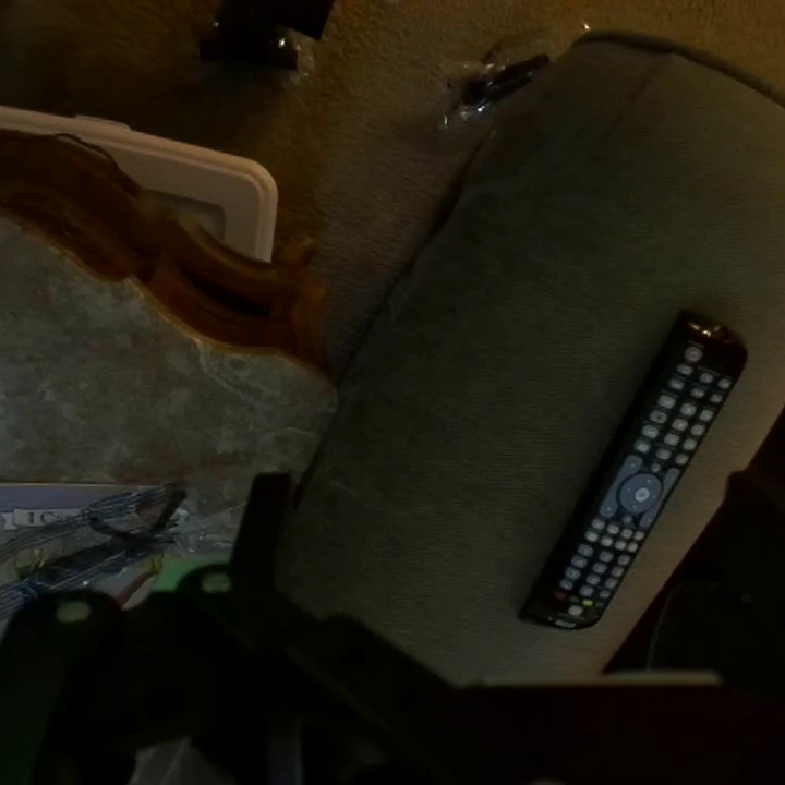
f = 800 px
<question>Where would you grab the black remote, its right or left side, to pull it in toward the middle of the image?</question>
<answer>left</answer>
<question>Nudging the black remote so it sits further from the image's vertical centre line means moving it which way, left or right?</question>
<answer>right</answer>
